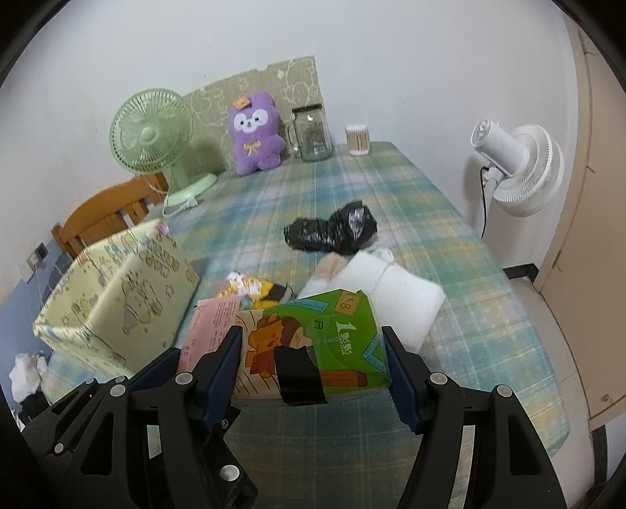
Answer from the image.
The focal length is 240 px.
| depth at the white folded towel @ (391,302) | 6.9 in |
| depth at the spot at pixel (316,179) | 17.6 in |
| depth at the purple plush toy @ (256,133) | 19.9 in |
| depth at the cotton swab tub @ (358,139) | 19.4 in |
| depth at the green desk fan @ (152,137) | 15.4 in |
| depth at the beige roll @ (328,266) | 8.9 in |
